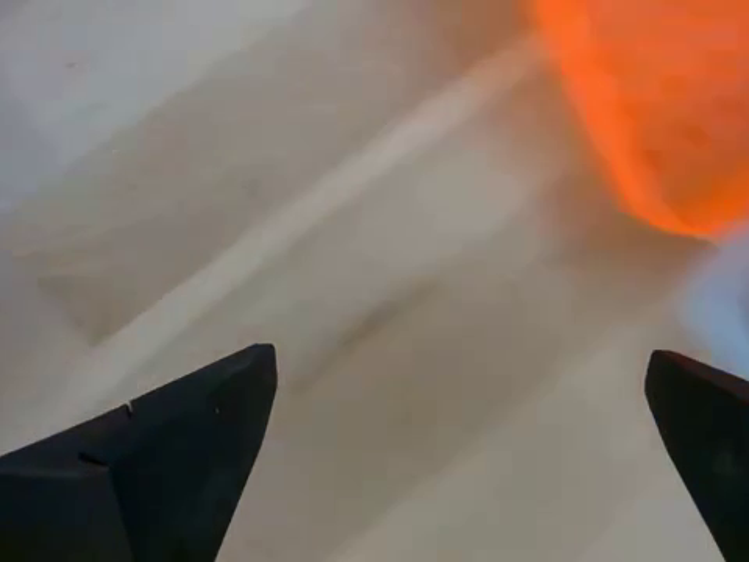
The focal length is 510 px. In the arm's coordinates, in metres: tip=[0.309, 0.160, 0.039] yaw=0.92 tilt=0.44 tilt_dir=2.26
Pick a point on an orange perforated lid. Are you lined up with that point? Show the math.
Orange perforated lid: at (740, 94)
Where the gripper would land: (433, 360)
Gap right in the image ≈ 0.098 m
Gap up in the image ≈ 0.083 m
Image right, in the arm's axes = (cos(yaw), sin(yaw)) = (cos(0.92), sin(0.92)) = (0.606, 0.796)
Image up, in the arm's axes = (-sin(yaw), cos(yaw)) = (-0.796, 0.606)
Move = gap right × image right + gap up × image up = 0.098 × (0.606, 0.796) + 0.083 × (-0.796, 0.606) = (-0.007, 0.128) m
Target = tip + move = (0.309, 0.160) + (-0.007, 0.128) = (0.302, 0.288) m
Distance to move = √((-0.007)² + 0.128²) = 0.128 m
Lined up (within 0.02 m)? 0.128 ≥ 0.02, so no
